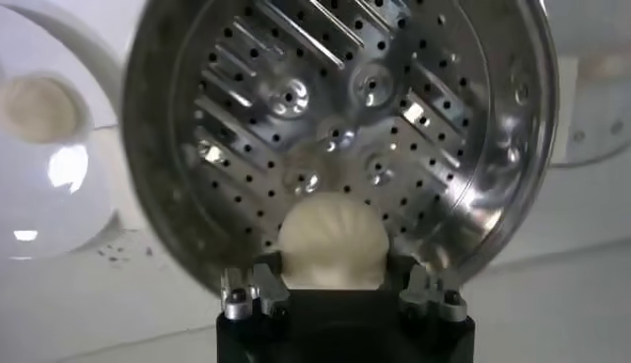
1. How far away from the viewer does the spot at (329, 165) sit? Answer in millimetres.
Approximately 297mm
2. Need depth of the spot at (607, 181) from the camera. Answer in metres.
Approximately 0.500m
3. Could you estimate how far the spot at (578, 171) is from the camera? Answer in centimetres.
Approximately 48.8cm
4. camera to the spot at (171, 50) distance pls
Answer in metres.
Approximately 0.235m
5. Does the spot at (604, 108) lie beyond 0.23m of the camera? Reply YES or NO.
YES
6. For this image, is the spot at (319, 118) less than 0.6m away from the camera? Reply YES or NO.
YES
